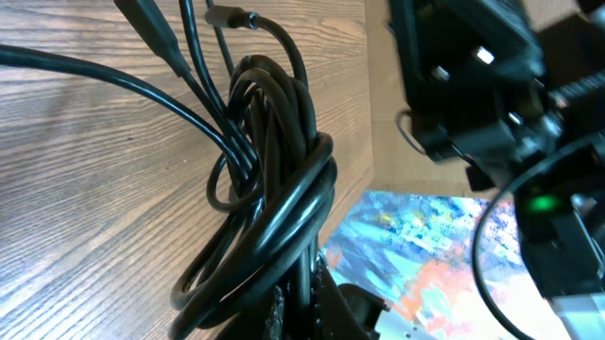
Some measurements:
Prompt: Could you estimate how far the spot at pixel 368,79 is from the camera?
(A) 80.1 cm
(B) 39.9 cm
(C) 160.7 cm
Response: A

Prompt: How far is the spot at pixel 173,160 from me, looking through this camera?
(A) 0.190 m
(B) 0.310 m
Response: B

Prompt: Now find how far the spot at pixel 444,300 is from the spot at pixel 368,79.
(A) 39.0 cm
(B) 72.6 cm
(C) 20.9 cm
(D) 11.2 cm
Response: B

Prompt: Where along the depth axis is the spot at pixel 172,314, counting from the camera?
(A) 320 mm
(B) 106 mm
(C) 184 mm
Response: A

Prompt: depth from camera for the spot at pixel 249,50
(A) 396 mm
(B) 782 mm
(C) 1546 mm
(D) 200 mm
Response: A

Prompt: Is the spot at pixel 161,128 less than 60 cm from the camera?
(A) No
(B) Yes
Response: B

